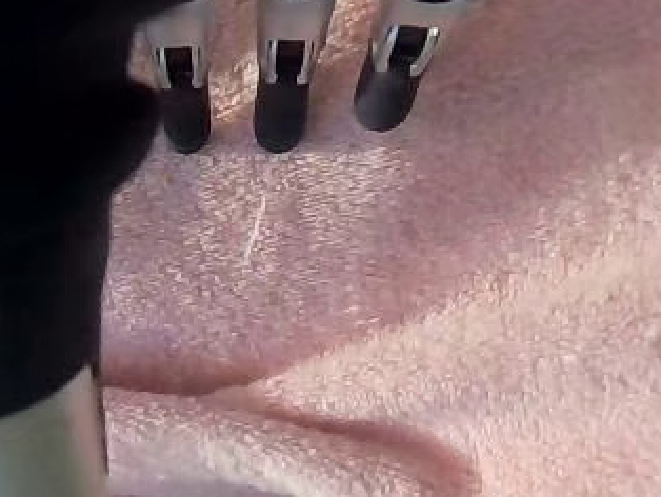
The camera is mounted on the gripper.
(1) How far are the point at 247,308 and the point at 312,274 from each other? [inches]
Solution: 0.8 inches
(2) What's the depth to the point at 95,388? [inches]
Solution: 2.6 inches
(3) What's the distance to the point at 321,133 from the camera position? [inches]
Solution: 6.4 inches
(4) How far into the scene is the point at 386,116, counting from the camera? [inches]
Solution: 6.0 inches
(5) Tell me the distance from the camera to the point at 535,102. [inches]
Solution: 6.7 inches
